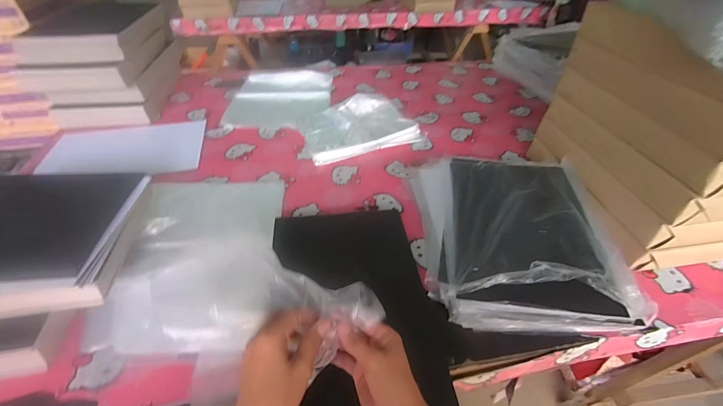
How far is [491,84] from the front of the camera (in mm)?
1319

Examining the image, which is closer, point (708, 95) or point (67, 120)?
point (708, 95)

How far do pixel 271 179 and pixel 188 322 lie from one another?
1.356 feet

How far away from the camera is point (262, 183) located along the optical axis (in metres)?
0.80

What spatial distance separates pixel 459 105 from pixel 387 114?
281 mm

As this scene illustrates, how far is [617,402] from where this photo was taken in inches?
46.35

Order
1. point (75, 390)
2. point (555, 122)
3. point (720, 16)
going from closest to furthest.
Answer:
point (720, 16) < point (75, 390) < point (555, 122)

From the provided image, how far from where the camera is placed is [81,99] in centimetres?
98.8

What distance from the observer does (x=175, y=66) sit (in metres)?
1.28

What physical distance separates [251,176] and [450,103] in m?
0.72

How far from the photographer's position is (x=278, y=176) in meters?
0.84

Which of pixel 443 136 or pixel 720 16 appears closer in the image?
pixel 720 16

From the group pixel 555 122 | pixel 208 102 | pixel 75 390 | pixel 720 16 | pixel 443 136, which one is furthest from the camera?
pixel 208 102

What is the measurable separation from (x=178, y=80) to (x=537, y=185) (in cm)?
130.9

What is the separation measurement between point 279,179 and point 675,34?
2.525 ft

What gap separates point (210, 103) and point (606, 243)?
1.17m

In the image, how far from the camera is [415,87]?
1.27 meters

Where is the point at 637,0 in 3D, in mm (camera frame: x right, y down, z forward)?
(470, -345, 572)

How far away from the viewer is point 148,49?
1.08 metres

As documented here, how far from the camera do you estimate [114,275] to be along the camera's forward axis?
1.768ft

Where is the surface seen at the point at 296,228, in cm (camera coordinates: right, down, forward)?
(-12.6, 5.0, 64.8)

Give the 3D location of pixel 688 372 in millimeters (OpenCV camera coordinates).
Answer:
(1102, 571, 1134)

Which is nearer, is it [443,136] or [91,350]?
[91,350]
